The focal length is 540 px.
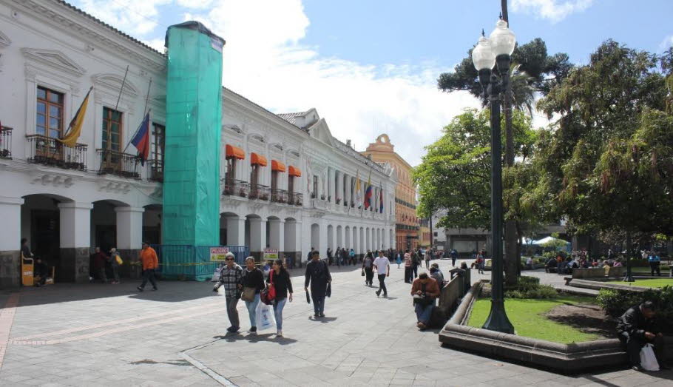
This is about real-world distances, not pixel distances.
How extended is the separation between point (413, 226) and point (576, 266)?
4953 cm

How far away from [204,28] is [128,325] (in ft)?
50.0

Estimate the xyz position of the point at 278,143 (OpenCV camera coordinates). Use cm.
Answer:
(-352, -305, 3275)

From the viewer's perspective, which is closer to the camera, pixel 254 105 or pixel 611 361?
pixel 611 361

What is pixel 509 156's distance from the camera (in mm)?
18406

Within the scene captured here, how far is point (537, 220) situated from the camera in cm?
1170

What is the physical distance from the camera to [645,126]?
888cm

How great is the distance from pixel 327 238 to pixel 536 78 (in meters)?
20.5

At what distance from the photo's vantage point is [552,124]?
11672mm

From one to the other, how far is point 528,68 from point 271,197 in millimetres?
15575

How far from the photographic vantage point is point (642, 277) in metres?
26.7

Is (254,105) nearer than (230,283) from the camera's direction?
No

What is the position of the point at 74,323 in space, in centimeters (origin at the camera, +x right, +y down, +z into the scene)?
(-505, 251, 1041)

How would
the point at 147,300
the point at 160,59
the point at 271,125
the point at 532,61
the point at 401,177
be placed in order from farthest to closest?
the point at 401,177 → the point at 271,125 → the point at 532,61 → the point at 160,59 → the point at 147,300

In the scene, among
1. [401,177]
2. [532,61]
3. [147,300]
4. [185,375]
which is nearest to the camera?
[185,375]

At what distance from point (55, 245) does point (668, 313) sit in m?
21.1

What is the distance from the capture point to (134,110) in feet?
69.6

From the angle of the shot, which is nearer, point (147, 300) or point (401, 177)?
point (147, 300)

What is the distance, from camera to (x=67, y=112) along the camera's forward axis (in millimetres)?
18062

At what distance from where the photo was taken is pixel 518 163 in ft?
45.6

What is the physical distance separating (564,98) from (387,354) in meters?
6.44

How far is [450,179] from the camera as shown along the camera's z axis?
88.1 ft

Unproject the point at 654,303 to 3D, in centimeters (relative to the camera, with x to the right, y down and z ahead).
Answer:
(519, 179, 880)
